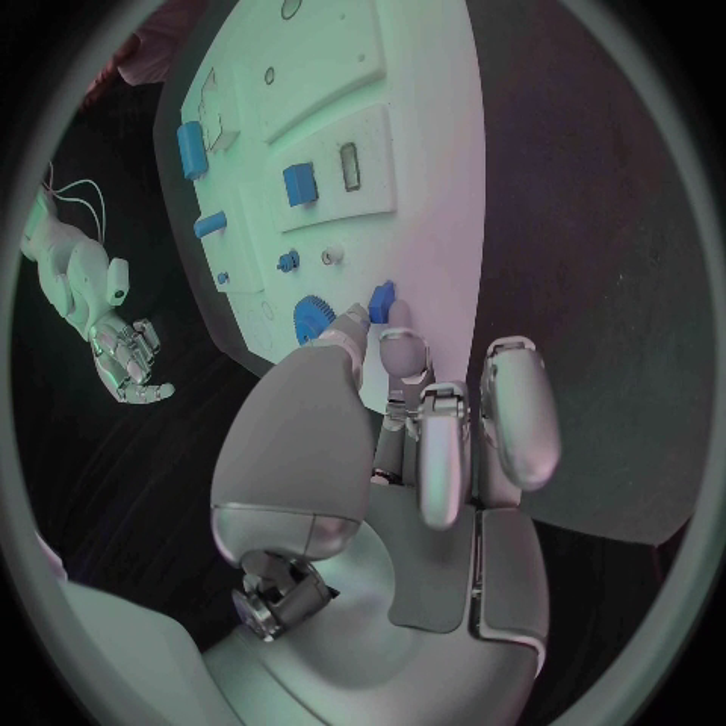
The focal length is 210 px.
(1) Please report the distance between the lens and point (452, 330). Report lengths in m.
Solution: 0.132m
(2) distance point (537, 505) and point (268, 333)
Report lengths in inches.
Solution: 15.9in
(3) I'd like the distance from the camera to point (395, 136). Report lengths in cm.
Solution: 8.8cm
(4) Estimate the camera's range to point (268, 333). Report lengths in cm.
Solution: 29.5cm
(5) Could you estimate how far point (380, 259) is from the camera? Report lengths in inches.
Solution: 5.3in
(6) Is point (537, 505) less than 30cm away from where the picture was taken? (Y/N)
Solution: Y
